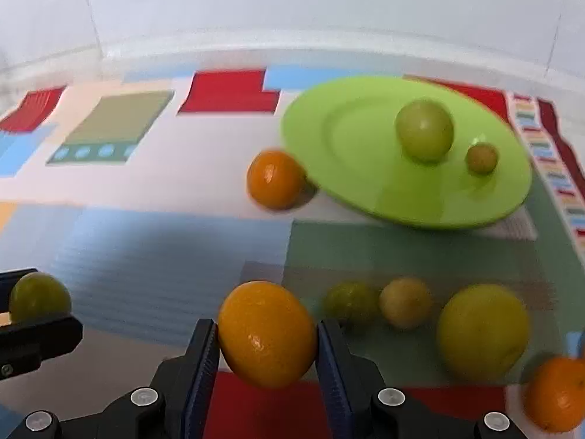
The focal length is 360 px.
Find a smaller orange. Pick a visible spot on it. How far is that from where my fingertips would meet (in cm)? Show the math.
Where the fingertips would meet: pixel (269, 330), depth: about 12.9 cm
Smaller orange: pixel (276, 180), depth: about 23.2 cm
Forward = object depth - fingertip depth = 23.2 - 12.9 = 10.3 cm
Right of the fingertips: about 0.5 cm
Down from the fingertips: about -6.9 cm
Total distance = sqrt(forward^2 + right^2 + down^2) = sqrt(10.3^2 + 0.5^2 + (-6.9)^2) = 12.4 cm
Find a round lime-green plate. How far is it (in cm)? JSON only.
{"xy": [338, 127], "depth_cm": 31.3}
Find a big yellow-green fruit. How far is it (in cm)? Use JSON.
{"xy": [484, 321], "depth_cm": 13.8}
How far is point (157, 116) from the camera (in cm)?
36.3
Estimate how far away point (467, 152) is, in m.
0.26
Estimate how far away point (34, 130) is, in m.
0.38
